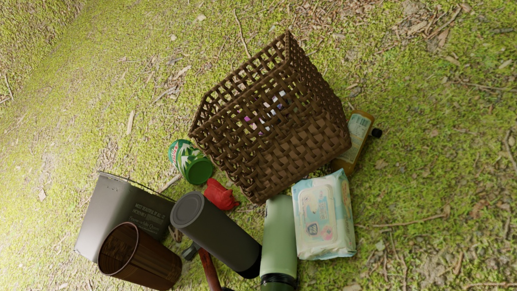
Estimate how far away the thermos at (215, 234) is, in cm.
95.3
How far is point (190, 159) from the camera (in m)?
1.234
